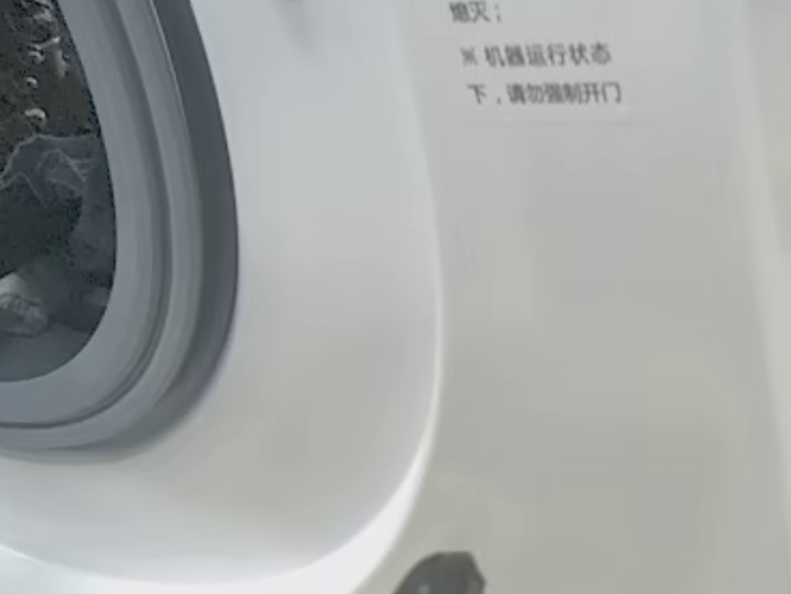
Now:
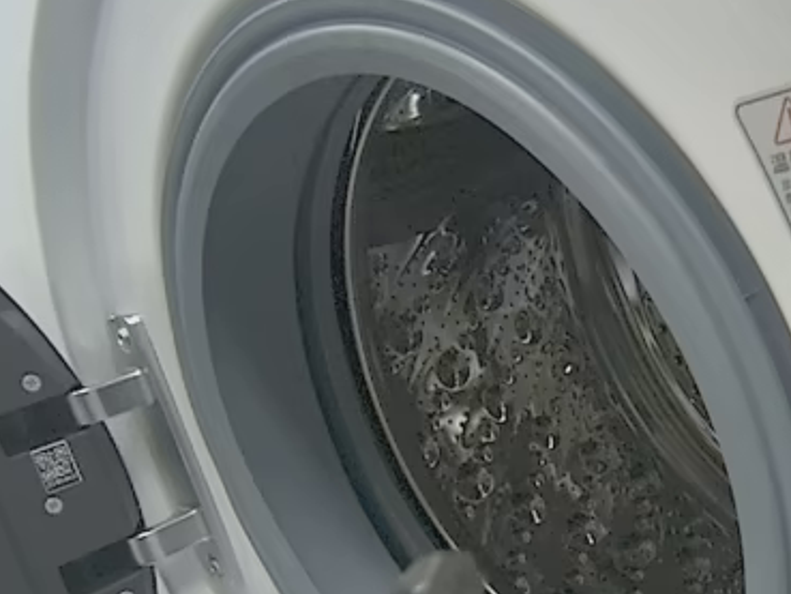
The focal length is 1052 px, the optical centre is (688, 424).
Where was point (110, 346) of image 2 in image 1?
out of view
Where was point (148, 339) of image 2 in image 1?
out of view
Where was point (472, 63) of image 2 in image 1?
out of view
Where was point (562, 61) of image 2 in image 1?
out of view
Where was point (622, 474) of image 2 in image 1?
hidden
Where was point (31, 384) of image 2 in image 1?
out of view
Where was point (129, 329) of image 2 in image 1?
out of view
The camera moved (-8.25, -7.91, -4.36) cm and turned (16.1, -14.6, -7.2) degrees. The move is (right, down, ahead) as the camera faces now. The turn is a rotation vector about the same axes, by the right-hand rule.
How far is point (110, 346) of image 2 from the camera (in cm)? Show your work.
In image 1: out of view, so can't triangulate
Depth: about 49.8 cm
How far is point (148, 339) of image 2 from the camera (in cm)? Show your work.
In image 1: out of view, so can't triangulate
Depth: about 47.9 cm
